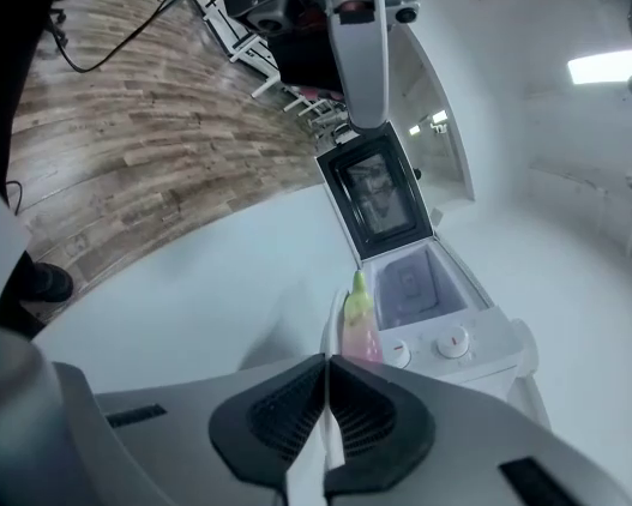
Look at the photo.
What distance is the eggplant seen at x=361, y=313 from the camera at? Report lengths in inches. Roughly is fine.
6 in

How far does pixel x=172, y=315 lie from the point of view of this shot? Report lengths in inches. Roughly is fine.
4 in

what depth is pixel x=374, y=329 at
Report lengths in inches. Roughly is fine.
5 in

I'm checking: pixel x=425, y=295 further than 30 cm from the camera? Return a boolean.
True

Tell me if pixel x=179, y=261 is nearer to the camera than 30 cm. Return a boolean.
True

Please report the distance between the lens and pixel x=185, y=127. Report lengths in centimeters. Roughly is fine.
101 cm

